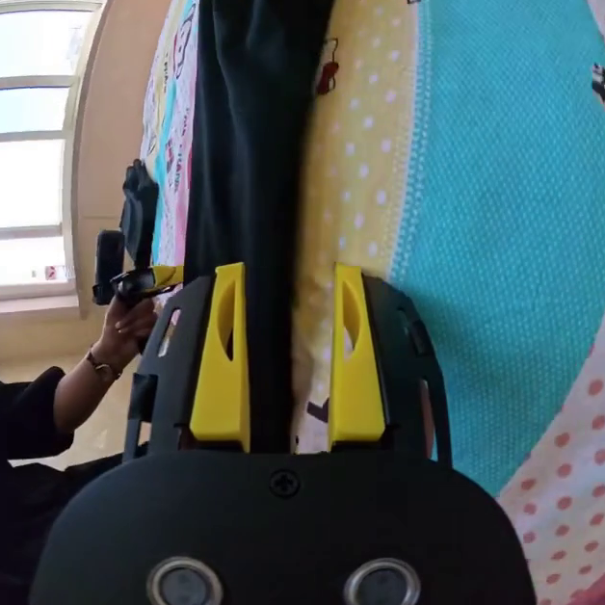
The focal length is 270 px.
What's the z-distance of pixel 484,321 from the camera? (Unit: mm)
Depth: 83 mm.
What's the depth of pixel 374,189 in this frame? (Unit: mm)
109 mm from the camera.
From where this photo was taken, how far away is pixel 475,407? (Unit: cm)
I'd say 8.7 cm.
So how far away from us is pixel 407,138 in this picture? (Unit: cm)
9.1 cm from the camera.
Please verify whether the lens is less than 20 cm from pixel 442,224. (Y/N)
Y.
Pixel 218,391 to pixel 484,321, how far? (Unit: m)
Best guess: 0.089 m.
